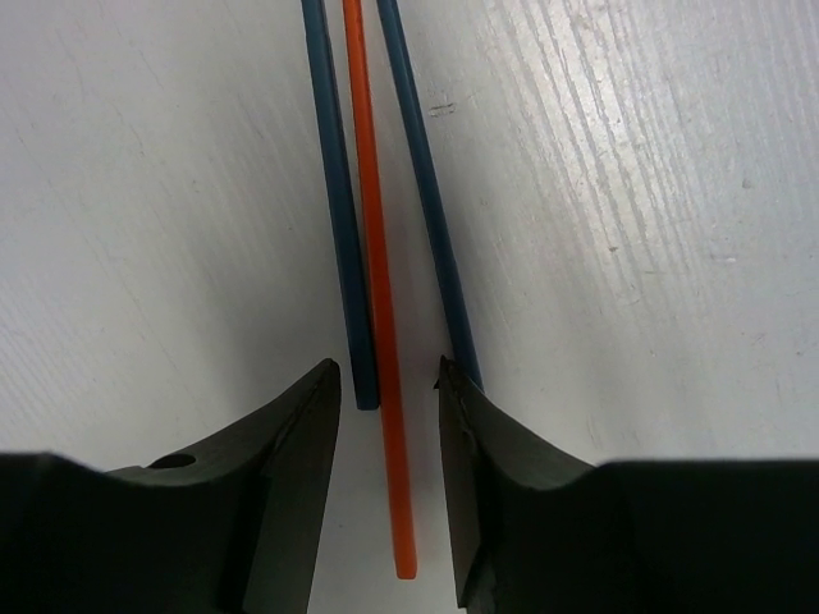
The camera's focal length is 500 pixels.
Looking down the gripper's axis, the fingertips are behind the thin orange-red stick by 4.9 cm.
I need to move sideways to line up with the thin orange-red stick, and the move is 0.8 cm to the left.
